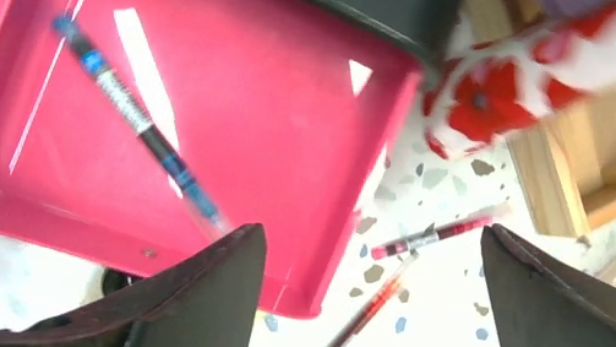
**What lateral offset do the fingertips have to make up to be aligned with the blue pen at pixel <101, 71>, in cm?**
left: 12.3 centimetres

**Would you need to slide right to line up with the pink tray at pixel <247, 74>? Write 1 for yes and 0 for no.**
0

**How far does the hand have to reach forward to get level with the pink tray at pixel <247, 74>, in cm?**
11.3 centimetres

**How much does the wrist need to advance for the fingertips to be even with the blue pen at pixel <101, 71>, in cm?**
9.3 centimetres

